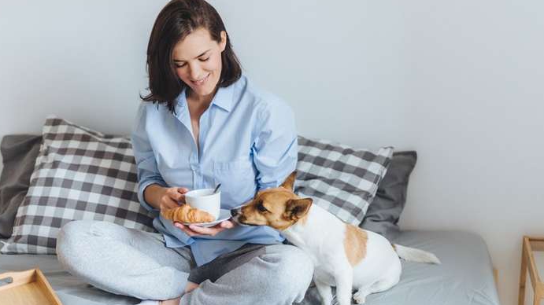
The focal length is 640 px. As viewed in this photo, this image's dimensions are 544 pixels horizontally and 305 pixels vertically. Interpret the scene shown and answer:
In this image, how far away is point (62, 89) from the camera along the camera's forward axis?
250cm

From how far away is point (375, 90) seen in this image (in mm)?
2251

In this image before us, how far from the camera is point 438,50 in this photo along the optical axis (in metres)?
2.16

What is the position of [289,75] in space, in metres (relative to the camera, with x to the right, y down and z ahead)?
(0.06, -0.28, 2.31)

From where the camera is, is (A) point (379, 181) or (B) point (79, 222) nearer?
(B) point (79, 222)

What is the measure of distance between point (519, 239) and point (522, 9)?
0.80 metres

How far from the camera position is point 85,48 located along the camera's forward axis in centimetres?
242

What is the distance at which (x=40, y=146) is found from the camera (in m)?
2.41

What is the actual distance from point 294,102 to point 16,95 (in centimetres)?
110

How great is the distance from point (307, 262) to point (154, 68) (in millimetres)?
668

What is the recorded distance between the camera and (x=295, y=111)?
234 centimetres

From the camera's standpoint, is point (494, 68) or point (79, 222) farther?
point (494, 68)

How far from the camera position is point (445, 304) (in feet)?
5.63

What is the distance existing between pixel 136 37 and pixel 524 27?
4.46ft

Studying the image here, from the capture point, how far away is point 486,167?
223 cm

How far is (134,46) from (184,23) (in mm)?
785

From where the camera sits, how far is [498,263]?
2.30 metres

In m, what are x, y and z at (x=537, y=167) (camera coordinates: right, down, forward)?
(0.91, 0.05, 2.18)

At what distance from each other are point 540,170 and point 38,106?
6.17 ft

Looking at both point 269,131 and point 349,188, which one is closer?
point 269,131

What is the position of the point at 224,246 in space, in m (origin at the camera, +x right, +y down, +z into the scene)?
(-0.14, 0.27, 1.84)
